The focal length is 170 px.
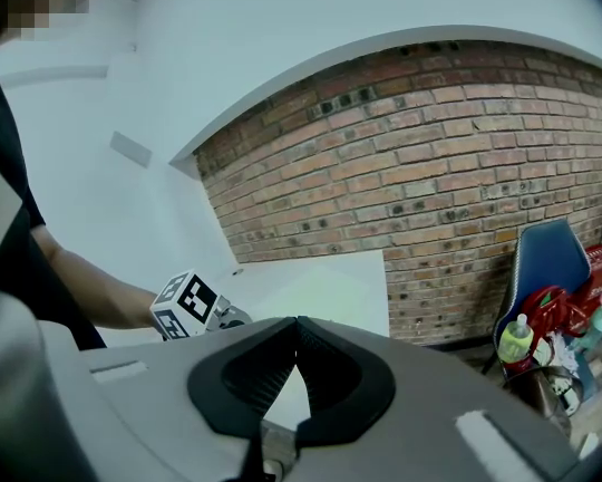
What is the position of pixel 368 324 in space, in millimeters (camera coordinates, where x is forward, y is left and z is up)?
(364, -160, -199)

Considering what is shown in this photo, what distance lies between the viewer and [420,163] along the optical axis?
0.465 m

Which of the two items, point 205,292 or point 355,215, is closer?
point 205,292

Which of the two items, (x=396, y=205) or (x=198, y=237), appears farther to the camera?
(x=198, y=237)

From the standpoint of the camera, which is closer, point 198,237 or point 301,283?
point 301,283

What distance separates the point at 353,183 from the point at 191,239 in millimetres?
805

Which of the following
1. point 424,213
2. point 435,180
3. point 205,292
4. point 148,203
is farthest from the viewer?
point 148,203

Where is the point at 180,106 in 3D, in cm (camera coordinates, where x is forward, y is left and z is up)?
(49.5, 50.8, 56.1)

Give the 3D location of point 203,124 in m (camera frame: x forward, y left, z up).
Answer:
(0.507, 0.371, 0.441)

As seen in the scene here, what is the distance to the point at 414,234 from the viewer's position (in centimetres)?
57.0

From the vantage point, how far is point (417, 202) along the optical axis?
519 millimetres

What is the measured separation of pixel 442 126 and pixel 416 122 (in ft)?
0.294

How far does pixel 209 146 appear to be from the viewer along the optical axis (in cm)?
71.7

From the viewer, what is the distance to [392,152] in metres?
0.483

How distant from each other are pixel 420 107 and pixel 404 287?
2.311ft

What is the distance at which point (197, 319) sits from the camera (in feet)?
0.609

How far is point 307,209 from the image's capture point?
684 millimetres

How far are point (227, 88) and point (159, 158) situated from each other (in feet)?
1.698

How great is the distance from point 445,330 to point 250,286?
1057 mm

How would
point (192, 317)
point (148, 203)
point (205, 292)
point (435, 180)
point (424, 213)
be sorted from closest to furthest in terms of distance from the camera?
point (192, 317), point (205, 292), point (435, 180), point (424, 213), point (148, 203)

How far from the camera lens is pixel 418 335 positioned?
772 millimetres

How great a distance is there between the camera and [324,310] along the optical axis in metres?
0.453

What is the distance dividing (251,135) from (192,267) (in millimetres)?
688
